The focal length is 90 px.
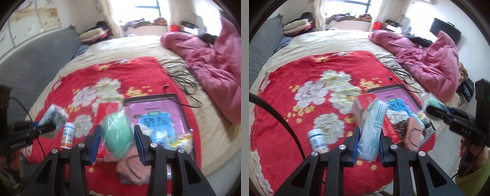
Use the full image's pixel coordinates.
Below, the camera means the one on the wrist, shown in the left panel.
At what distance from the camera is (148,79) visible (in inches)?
18.72

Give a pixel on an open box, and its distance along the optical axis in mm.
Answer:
(176, 100), 328 mm

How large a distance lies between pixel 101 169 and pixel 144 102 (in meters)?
0.295

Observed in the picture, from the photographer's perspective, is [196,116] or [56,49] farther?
[56,49]

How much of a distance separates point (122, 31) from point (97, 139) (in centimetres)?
292.5

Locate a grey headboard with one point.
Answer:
(30, 68)

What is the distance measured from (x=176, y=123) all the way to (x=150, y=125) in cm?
9.6

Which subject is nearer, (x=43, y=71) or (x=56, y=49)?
(x=43, y=71)

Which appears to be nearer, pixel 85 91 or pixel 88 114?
pixel 88 114

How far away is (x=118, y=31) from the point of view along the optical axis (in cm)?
184.7

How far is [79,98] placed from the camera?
1.627 ft

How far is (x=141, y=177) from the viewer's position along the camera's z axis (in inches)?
6.28

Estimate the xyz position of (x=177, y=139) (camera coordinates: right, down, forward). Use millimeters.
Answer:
(162, 100, 207)

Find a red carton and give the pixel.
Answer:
(107, 110)

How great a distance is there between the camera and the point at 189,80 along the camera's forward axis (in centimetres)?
41.4

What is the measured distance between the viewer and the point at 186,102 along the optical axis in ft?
1.026

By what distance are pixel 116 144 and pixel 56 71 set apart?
1.223m

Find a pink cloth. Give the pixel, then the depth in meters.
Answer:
(131, 167), 0.172 meters

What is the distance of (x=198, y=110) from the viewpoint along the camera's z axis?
0.288m

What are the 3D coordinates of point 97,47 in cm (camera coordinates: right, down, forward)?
(-33.0, -84.5, 121.9)

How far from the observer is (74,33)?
1314 mm
